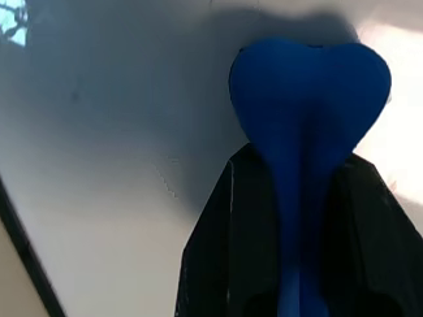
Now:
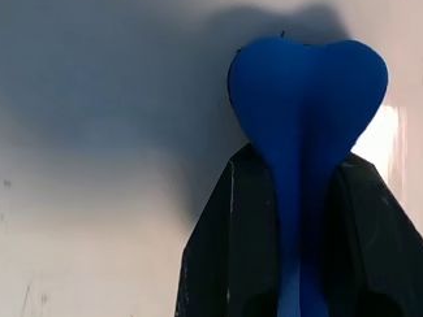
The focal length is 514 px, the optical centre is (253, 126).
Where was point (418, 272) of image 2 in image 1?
on the gripper
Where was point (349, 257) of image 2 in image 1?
on the gripper
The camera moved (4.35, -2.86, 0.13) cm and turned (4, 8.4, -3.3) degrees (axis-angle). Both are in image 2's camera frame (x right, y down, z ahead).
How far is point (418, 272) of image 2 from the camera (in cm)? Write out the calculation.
Match in image 1: it moves with the camera, so can't triangulate
Depth ~ 8.1 cm
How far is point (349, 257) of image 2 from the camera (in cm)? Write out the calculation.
Match in image 1: it moves with the camera, so can't triangulate
Depth ~ 8.6 cm
